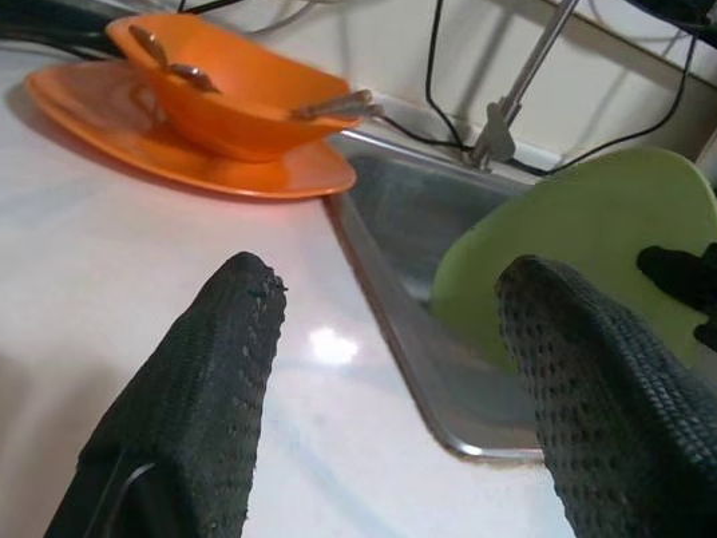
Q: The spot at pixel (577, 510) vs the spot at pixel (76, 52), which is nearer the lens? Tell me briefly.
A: The closer one is the spot at pixel (577, 510).
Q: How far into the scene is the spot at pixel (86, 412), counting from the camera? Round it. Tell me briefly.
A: It's about 7 inches away.
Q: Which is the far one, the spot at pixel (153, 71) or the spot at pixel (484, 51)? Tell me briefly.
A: The farther one is the spot at pixel (484, 51).
